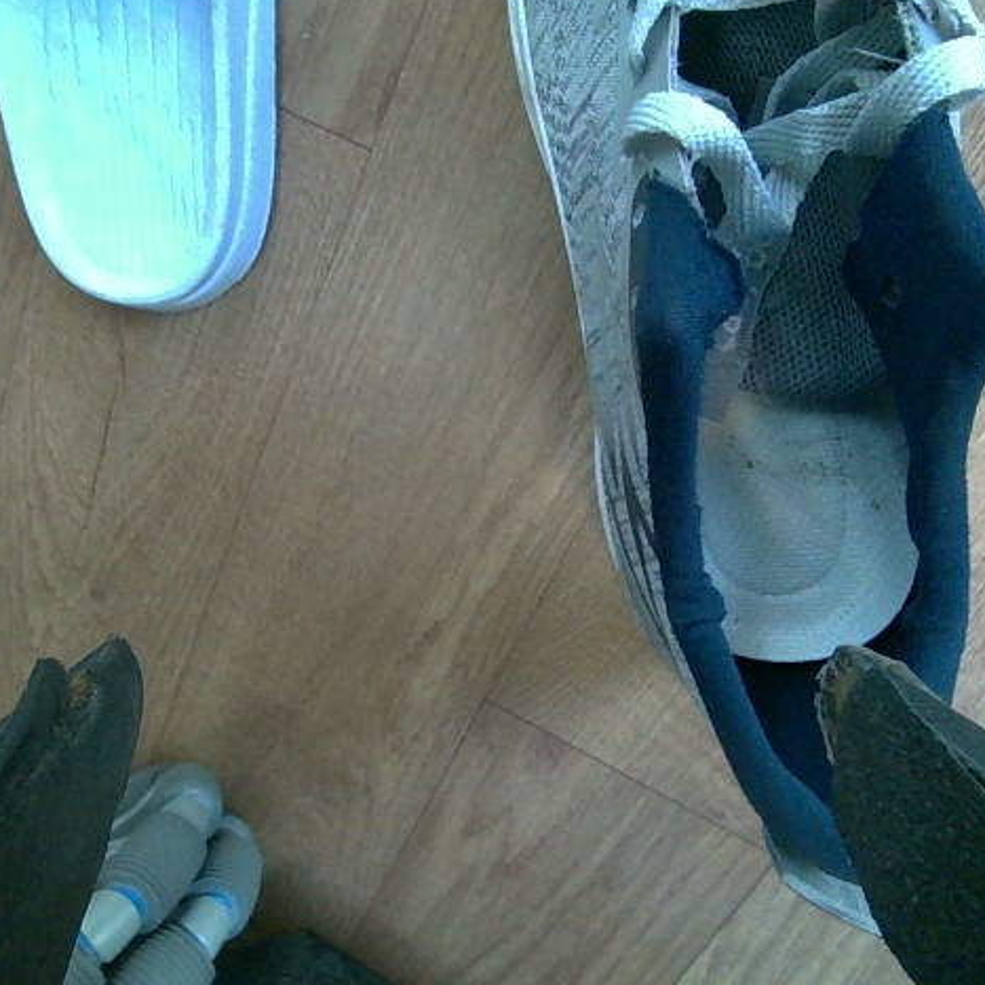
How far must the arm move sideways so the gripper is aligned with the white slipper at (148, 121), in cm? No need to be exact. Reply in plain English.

Relative to the jaws, the side-to-side position of the white slipper at (148, 121) is 8cm left.

